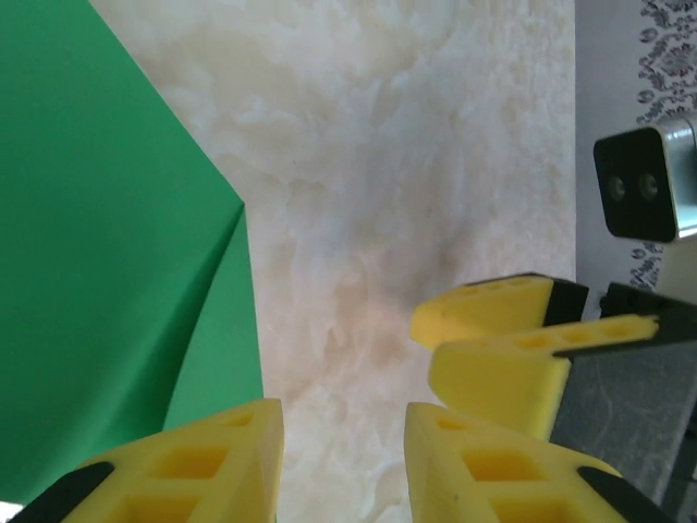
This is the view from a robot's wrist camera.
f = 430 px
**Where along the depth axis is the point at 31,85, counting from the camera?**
3.9 in

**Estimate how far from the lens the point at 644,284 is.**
20.7 in

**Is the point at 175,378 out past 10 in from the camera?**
no

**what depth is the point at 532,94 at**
13.1 in

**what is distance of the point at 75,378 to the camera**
4.4 in

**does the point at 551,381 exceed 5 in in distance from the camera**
no

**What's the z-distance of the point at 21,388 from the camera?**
4.1 in

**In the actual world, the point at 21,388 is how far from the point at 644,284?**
24.5 in

